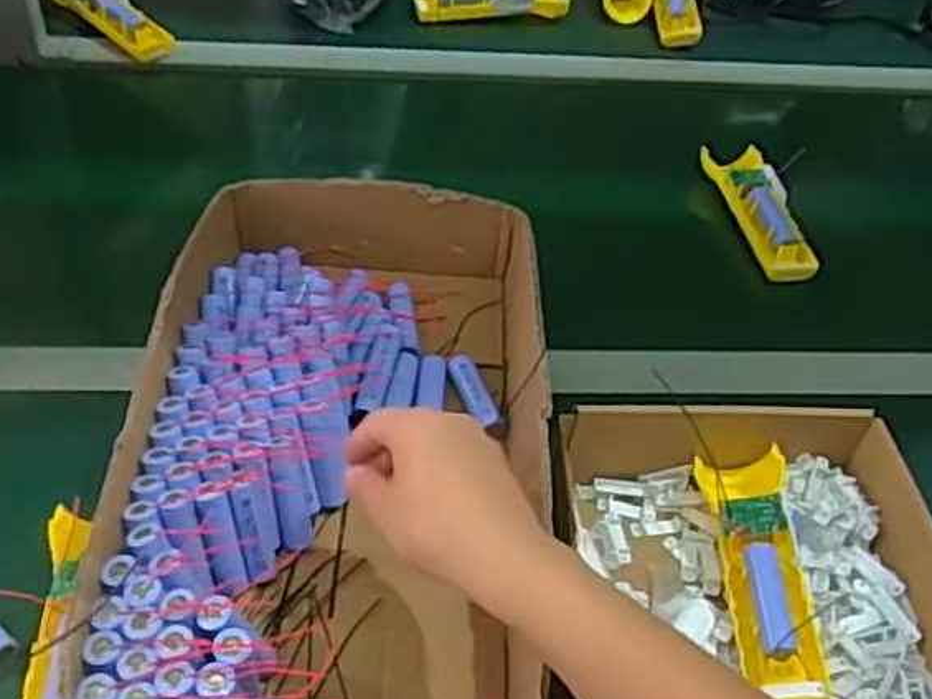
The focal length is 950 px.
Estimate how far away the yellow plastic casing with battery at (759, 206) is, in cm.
80.7
